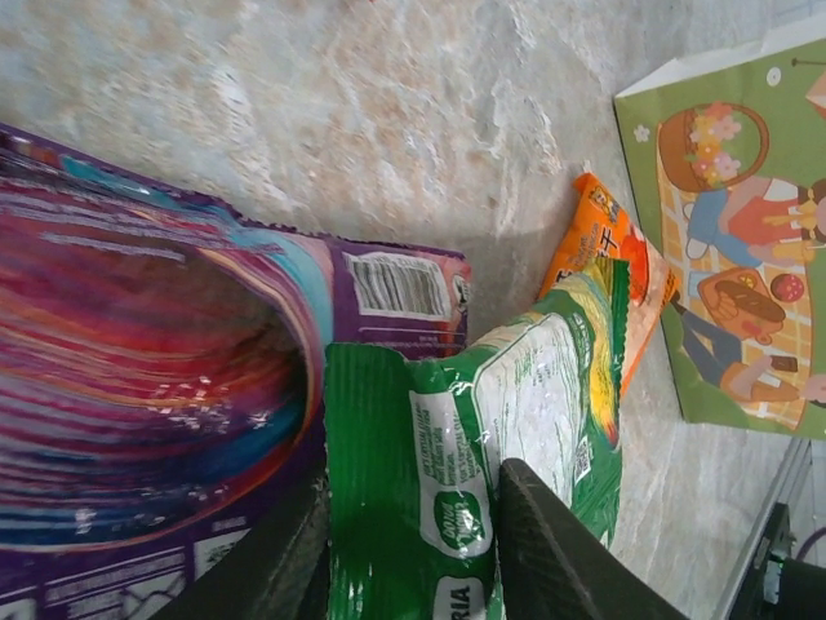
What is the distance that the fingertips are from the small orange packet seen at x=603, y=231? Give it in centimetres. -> About 16 centimetres.
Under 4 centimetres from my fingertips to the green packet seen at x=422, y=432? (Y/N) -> Y.
